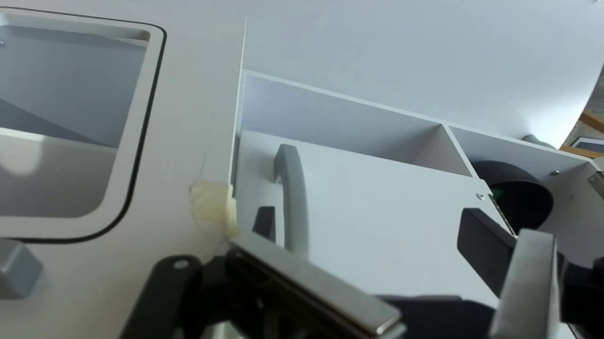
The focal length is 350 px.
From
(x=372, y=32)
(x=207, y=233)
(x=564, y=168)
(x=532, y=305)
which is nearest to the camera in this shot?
(x=532, y=305)

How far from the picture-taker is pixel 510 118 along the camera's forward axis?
0.502m

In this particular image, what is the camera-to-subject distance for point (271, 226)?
134 mm

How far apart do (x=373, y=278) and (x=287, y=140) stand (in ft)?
0.414

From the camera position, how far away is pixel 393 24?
394 mm

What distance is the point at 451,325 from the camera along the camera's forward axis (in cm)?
8.3

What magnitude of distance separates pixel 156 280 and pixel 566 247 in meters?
0.577

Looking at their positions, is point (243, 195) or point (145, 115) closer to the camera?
point (145, 115)

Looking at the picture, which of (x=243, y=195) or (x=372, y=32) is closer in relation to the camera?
(x=243, y=195)

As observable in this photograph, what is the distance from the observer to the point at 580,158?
478 mm

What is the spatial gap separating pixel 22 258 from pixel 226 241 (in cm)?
6.8

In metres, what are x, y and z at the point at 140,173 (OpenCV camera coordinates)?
(-0.076, 0.001, 0.162)

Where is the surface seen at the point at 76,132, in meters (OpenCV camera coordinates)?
(-0.251, -0.043, 0.383)

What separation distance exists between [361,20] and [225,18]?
0.533ft

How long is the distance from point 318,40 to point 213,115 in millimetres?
242

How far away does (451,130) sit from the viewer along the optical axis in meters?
0.418

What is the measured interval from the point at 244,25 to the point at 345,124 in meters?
0.157

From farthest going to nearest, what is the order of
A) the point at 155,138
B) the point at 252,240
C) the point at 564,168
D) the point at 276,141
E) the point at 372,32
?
the point at 564,168
the point at 372,32
the point at 276,141
the point at 155,138
the point at 252,240

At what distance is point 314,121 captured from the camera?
0.391 m

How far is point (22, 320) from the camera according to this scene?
0.113 m

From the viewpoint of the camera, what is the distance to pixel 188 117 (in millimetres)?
198

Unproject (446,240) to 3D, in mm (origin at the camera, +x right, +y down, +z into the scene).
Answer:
(107, 52, 260)

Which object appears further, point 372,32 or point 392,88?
point 392,88
